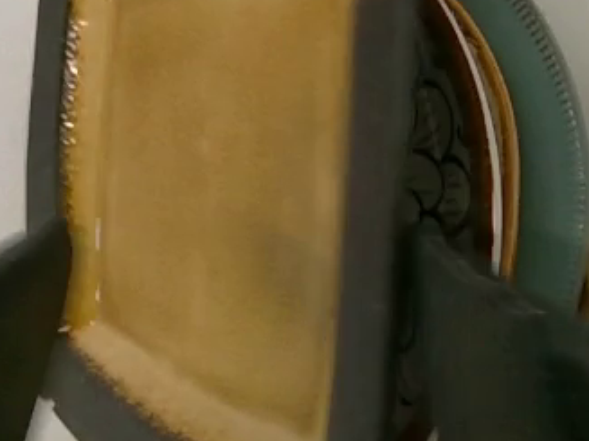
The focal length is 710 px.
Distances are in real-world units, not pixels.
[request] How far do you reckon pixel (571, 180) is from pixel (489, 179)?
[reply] 0.024 m.
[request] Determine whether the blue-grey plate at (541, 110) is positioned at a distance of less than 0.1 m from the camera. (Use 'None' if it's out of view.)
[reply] No.
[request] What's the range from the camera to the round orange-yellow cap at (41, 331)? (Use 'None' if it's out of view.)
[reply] None
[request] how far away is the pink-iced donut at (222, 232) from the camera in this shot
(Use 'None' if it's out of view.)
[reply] None
